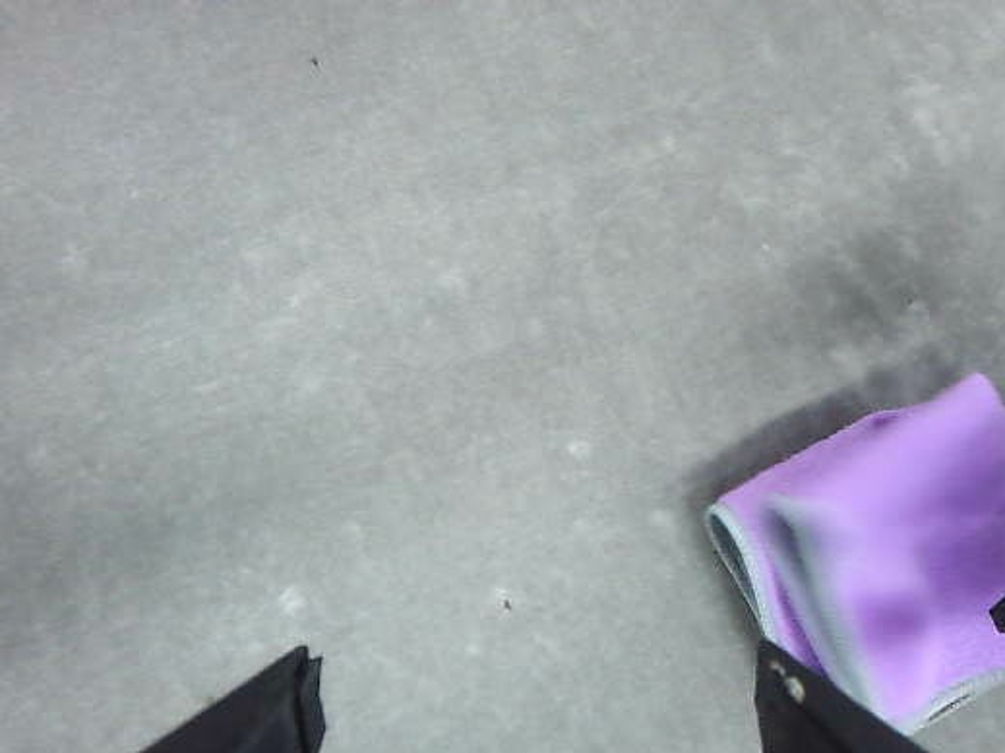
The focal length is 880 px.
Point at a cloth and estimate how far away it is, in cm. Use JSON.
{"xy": [870, 550], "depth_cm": 35.1}
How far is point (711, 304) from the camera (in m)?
0.39
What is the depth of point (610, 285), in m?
0.38
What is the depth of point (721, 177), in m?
0.41
